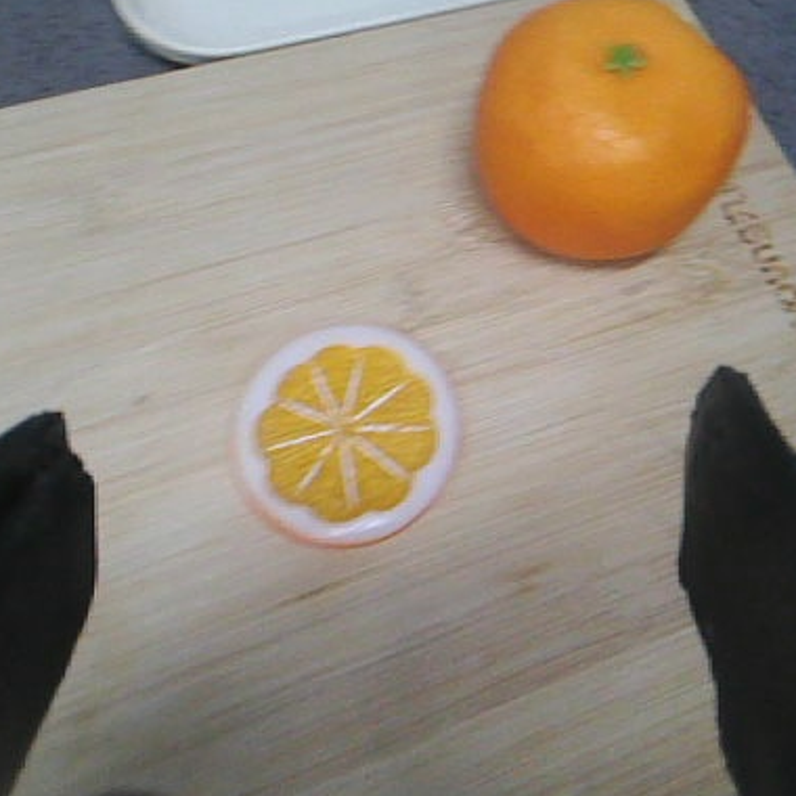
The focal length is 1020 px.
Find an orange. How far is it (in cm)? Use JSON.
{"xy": [610, 135], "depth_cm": 25.7}
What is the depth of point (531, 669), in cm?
23.7
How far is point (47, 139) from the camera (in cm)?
30.3
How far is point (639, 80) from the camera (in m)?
0.262
